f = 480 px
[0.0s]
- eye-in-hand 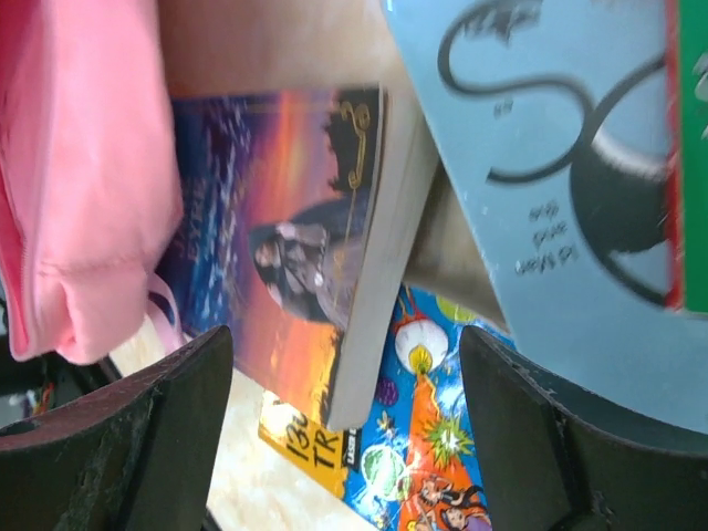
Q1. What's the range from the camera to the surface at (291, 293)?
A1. Roughly 230 mm from the viewpoint.

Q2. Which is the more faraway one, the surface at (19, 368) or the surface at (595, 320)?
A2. The farther one is the surface at (19, 368).

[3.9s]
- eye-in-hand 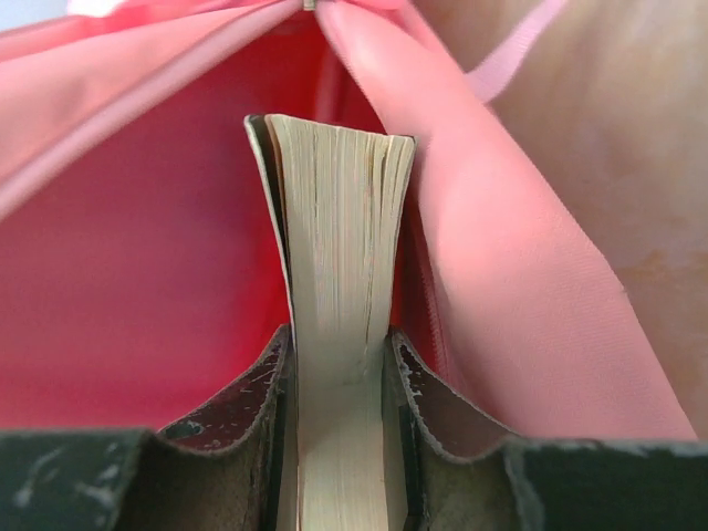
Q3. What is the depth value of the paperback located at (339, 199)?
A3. Approximately 127 mm.

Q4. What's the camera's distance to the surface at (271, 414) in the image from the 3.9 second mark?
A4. 85 mm from the camera.

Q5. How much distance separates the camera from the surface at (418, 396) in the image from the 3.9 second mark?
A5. Around 91 mm.

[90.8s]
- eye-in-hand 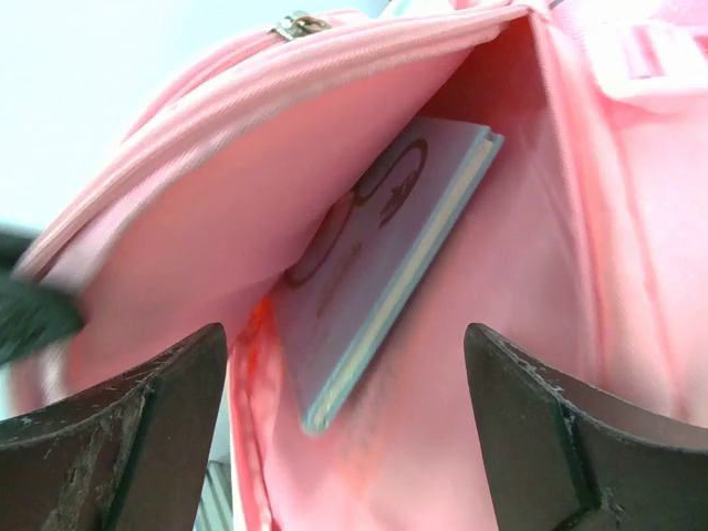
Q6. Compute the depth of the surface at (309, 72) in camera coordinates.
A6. It's 105 mm away.

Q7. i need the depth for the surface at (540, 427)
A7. Approximately 91 mm.

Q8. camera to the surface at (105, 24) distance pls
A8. Looks like 559 mm.

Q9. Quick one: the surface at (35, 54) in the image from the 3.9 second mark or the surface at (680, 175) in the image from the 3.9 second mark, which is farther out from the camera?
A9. That's the surface at (35, 54) in the image from the 3.9 second mark.

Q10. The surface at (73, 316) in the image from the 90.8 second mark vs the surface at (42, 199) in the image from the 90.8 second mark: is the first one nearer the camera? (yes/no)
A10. Yes.

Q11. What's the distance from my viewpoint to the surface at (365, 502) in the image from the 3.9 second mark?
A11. 138 mm from the camera.

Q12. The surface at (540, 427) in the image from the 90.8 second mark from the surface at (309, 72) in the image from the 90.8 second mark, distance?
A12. Approximately 88 mm.

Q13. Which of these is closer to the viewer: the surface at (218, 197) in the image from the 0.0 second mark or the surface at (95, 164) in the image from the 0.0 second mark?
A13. Closer: the surface at (95, 164) in the image from the 0.0 second mark

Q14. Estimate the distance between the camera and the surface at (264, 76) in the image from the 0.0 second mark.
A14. Close to 301 mm.

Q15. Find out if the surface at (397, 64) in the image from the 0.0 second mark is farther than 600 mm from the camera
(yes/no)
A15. No.

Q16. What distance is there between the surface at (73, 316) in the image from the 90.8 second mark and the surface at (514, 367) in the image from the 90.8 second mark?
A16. Somewhere around 96 mm.

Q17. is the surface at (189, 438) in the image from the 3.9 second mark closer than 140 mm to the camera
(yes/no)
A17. Yes.

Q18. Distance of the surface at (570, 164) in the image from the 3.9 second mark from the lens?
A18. Roughly 190 mm from the viewpoint.

